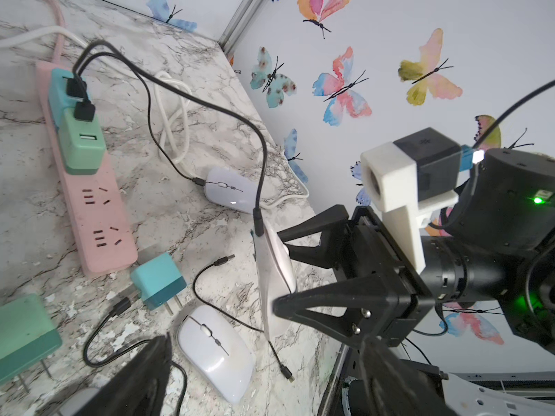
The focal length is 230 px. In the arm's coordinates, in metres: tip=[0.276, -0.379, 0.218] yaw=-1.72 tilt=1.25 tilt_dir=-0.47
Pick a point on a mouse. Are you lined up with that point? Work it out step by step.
Mouse: at (280, 266)
Where the gripper would land, going straight down: (112, 375)
Error right in the image: about 0.045 m
Error up in the image: about 0.055 m
Image right, in the arm's axes = (cos(yaw), sin(yaw)) = (cos(-1.72), sin(-1.72)) = (-0.149, -0.989)
Image up, in the arm's axes = (-sin(yaw), cos(yaw)) = (0.989, -0.149)
Move = error right * image right + error up * image up = 0.045 * (-0.149, -0.989) + 0.055 * (0.989, -0.149) = (0.048, -0.053) m
Target = tip + move = (0.276, -0.379) + (0.048, -0.053) = (0.324, -0.432) m
Length of the move = sqrt(0.048^2 + (-0.053)^2) = 0.072 m
Lined up (within 0.02 m)? 0.072 >= 0.02, so no
